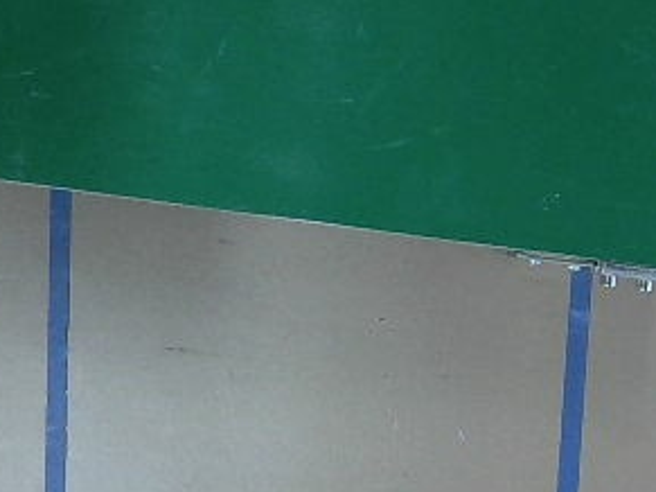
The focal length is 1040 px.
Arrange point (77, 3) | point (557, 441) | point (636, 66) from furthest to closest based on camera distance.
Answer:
point (557, 441)
point (77, 3)
point (636, 66)

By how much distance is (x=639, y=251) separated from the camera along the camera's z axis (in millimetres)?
403

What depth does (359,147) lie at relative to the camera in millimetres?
417

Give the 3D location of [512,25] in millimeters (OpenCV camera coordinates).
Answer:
(73, -86, 409)

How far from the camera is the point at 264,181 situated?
1.382 ft

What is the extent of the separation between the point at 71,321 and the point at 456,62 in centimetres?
22.4

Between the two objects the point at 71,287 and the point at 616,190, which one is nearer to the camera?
the point at 616,190

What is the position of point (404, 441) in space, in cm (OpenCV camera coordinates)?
(3.6, 9.3, 49.0)

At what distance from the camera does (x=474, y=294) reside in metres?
0.483

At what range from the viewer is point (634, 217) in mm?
403

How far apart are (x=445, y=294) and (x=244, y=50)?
0.146 m

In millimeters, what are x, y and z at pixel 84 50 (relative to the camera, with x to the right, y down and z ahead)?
(-95, -76, 430)

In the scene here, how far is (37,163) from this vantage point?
0.432 metres

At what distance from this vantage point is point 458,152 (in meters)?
0.412

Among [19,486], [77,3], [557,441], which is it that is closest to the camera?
[77,3]

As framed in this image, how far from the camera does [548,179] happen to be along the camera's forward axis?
408 millimetres

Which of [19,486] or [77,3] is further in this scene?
[19,486]

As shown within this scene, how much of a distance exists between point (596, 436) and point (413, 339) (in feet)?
0.322

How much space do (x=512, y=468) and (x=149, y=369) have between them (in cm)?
17.8

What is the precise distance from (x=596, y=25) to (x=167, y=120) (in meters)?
0.173

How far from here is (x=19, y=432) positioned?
20.19 inches

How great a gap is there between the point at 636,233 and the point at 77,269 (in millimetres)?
260

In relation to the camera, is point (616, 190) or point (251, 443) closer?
point (616, 190)
